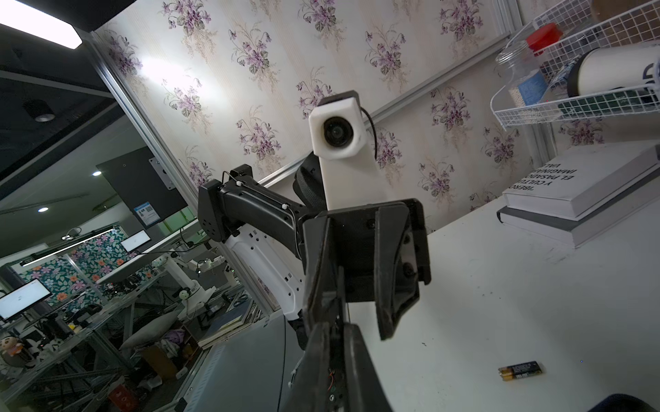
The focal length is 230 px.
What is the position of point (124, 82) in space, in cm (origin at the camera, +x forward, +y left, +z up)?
(62.9, 56.7, 31.0)

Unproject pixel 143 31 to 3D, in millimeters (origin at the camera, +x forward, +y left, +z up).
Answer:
(600, 493, 420)

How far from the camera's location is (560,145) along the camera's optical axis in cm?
67.5

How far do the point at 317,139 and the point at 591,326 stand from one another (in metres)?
0.466

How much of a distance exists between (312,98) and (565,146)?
2.431 feet

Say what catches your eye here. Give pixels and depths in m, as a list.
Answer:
- white table (536, 303): 0.395 m
- battery (521, 370): 0.322 m

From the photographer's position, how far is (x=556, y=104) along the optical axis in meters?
0.430

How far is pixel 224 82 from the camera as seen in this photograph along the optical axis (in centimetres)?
63.7

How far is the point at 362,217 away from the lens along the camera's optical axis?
0.163 meters

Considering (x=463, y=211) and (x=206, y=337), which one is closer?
(x=463, y=211)

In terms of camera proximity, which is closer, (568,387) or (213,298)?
(568,387)

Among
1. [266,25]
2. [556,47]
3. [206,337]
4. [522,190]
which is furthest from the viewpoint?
[206,337]

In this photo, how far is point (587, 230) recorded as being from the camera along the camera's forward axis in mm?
439

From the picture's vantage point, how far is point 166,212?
0.825 m

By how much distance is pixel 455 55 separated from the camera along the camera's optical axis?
64.9 cm

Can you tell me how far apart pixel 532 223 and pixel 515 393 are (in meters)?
0.346

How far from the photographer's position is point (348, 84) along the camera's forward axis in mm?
656

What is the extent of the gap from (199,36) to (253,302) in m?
0.866
